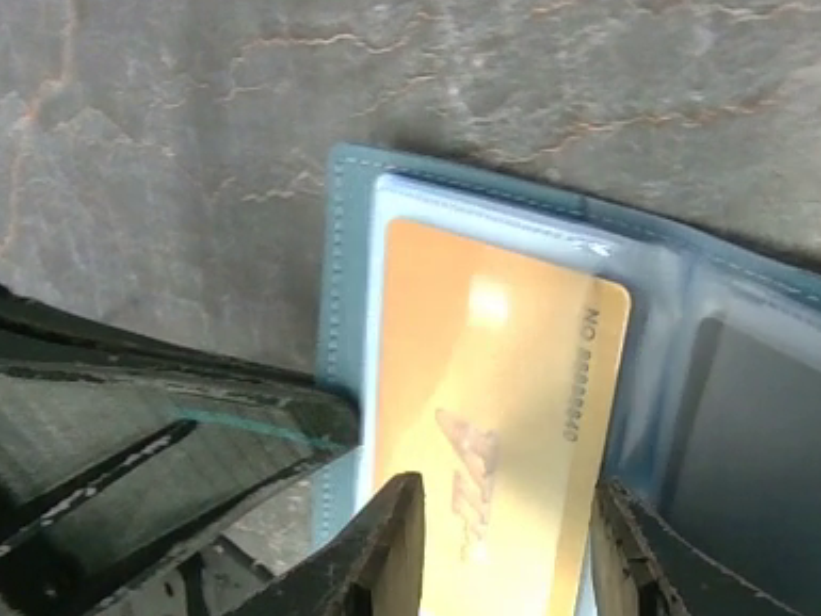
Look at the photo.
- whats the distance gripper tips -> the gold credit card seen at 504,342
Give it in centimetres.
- Estimated at 2.7 cm.
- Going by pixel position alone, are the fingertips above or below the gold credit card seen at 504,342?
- The fingertips appear below the gold credit card seen at 504,342 in the photo.
